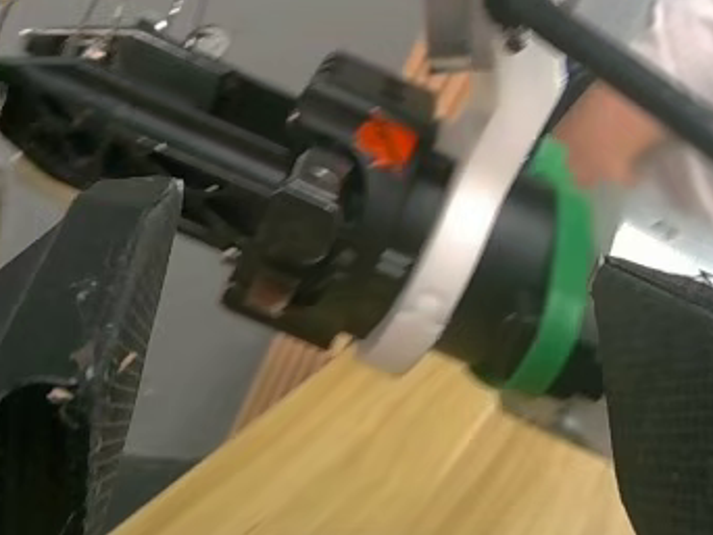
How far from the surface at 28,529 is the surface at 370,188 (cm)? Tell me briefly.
roughly 9.9 cm

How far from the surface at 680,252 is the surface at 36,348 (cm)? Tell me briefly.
roughly 15.1 cm

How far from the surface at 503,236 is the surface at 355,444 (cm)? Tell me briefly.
roughly 32.1 cm

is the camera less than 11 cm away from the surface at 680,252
No.

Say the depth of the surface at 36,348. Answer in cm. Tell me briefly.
About 6.6 cm.

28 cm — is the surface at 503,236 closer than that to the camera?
Yes.

